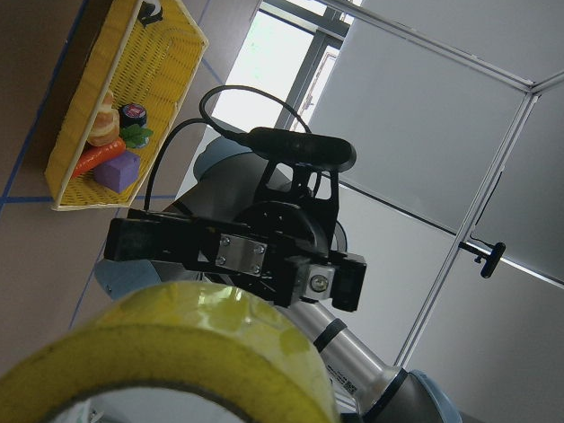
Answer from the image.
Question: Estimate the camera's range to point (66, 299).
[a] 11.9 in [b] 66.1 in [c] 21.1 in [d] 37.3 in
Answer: d

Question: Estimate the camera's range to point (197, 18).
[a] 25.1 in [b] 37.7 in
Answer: b

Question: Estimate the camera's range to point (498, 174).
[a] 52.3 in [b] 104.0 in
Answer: a

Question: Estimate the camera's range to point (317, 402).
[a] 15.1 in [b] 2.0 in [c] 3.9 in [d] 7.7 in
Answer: c

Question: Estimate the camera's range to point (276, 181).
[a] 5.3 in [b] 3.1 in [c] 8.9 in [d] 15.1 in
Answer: d

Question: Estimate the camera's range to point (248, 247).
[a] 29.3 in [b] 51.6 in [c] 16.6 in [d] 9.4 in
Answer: d

